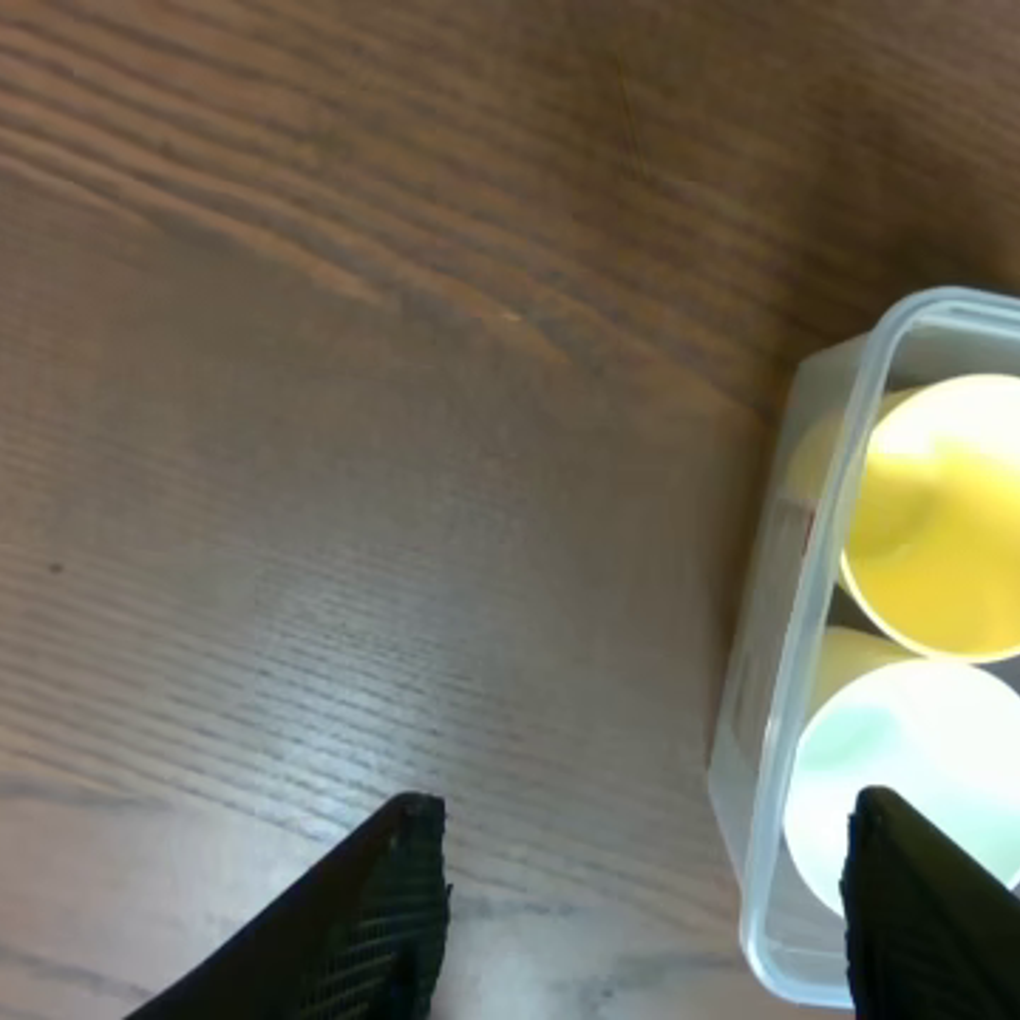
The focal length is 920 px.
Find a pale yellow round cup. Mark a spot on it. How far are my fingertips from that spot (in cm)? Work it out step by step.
Where the fingertips would meet: at (617, 837), depth ≈ 9.5 cm
Pale yellow round cup: at (987, 522), depth ≈ 28.6 cm
Ahead = object depth − fingertip depth = 28.6 − 9.5 = 19.1 cm
Right of the fingertips ≈ 11.3 cm
Down from the fingertips ≈ -3.0 cm
Total distance = √(ahead² + right² + down²) = √(19.1² + 11.3² + (-3.0)²) = 22.4 cm
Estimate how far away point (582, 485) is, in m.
0.312
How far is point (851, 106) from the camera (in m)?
0.309
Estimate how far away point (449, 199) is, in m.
0.296
